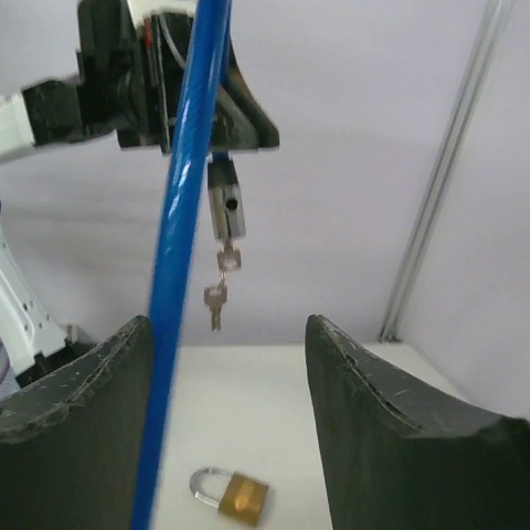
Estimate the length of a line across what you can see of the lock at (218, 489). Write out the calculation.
Physical size ≈ 10.3 cm
Edges: (191, 479), (263, 506)
Size in pixels = √((263 − 191)² + (506 − 479)²) = 77 px
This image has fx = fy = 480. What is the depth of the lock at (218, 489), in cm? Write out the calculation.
Distance = focal length × physical size ÷ size in pixels = 480 × 10.3 ÷ 77 = 64.2 cm
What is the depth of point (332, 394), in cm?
10.6
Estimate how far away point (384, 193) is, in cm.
100.8
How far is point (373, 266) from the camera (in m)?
1.084
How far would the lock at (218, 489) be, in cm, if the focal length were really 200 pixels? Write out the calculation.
Distance = focal length × physical size ÷ size in pixels = 200 × 10.3 ÷ 77 = 26.8 cm
